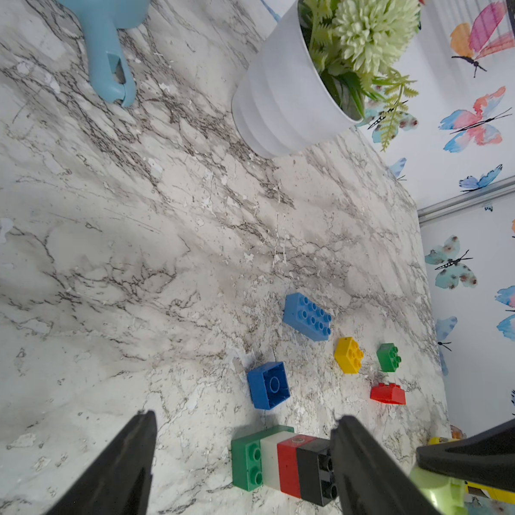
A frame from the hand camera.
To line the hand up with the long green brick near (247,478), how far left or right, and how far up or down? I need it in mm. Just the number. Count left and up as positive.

-5, -159

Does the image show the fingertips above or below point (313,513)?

above

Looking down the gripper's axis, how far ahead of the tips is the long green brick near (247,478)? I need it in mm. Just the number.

70

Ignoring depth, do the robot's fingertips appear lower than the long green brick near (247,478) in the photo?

no

